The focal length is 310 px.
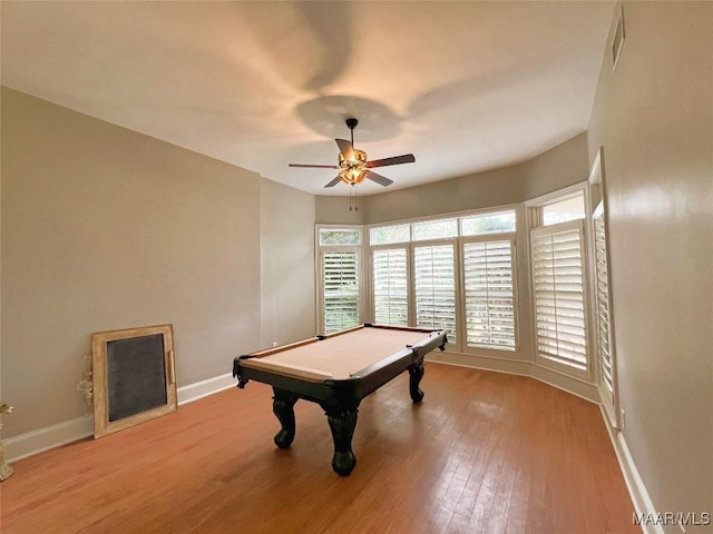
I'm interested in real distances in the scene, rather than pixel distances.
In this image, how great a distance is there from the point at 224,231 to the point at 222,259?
380 mm

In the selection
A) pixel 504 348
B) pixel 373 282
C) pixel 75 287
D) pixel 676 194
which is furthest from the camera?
pixel 373 282

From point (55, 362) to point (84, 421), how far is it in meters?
0.62

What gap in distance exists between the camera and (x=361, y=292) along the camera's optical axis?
19.1 feet

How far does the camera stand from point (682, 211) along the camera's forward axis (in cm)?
111

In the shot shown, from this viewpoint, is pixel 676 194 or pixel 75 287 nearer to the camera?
pixel 676 194

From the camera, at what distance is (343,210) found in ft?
19.5

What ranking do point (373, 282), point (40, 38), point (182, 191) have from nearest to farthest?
point (40, 38)
point (182, 191)
point (373, 282)

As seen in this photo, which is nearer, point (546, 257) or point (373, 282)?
point (546, 257)

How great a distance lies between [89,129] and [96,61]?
3.35ft

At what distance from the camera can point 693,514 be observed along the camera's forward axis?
1115 mm

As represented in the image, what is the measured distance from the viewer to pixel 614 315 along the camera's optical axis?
2338mm

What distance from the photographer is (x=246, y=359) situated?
100 inches

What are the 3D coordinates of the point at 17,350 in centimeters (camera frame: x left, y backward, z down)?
(279, -253, 69)

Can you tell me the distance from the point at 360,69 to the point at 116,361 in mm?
3506

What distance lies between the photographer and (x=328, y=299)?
18.7 ft

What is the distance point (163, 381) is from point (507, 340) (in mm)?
4432

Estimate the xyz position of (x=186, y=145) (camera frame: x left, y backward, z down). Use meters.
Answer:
(2.02, -3.65, -1.45)

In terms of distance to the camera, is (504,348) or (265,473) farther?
(504,348)

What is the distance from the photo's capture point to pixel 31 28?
1931mm

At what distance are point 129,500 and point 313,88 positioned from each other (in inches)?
129

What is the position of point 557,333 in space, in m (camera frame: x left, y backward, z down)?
(-2.48, -3.80, 0.82)

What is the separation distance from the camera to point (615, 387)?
239cm
